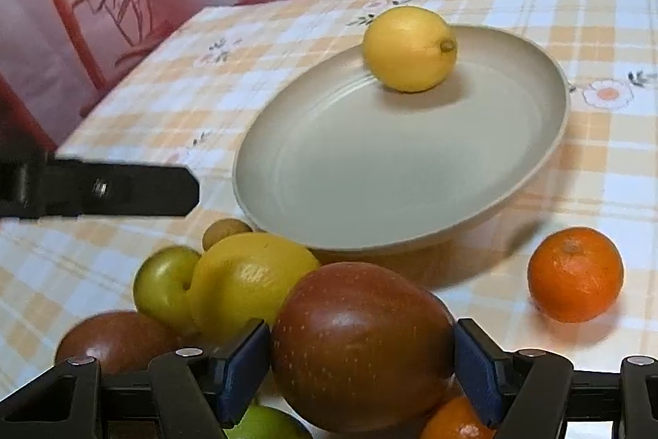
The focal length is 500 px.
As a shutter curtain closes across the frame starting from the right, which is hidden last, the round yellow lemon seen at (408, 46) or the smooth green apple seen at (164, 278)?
the smooth green apple
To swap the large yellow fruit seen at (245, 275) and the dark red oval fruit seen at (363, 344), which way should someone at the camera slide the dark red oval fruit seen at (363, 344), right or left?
left
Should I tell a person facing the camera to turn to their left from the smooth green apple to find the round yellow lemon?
yes
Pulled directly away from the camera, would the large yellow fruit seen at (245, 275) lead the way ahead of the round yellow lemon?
no
